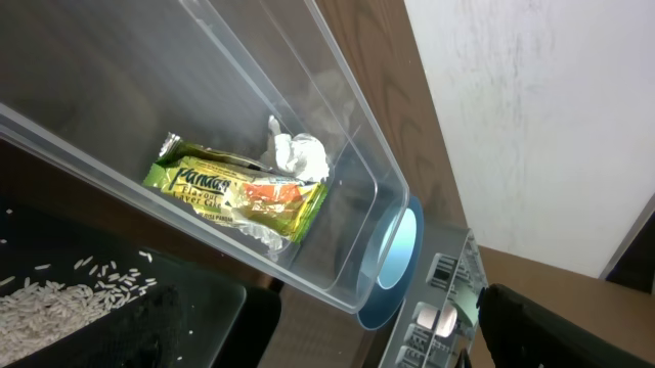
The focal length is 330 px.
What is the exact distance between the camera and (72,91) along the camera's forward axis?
18.4 centimetres

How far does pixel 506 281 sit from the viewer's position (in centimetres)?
104.5

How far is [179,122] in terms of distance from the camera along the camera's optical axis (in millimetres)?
237

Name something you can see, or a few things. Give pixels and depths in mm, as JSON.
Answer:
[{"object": "napkin", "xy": [298, 155], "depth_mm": 289}, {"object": "wrapper", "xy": [241, 194], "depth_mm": 259}]

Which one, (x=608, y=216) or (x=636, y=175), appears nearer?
(x=636, y=175)

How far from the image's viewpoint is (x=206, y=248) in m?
0.280

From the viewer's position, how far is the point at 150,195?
0.218 meters

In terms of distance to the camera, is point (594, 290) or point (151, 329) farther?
point (594, 290)

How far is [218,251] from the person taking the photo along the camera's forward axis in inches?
11.43

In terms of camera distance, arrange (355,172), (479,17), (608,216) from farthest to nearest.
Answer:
(608,216)
(479,17)
(355,172)

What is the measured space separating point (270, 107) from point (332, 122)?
6.9 cm

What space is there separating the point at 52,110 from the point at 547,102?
23.42 inches

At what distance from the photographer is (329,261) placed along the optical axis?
0.344m

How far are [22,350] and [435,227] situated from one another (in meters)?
0.601

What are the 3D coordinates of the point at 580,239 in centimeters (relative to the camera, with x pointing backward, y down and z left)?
(-80.4, 13.3, -61.3)

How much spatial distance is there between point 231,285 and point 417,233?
326mm

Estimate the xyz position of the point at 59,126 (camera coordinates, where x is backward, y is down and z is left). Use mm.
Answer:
(-183, -33, 151)

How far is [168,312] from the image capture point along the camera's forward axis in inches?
3.53
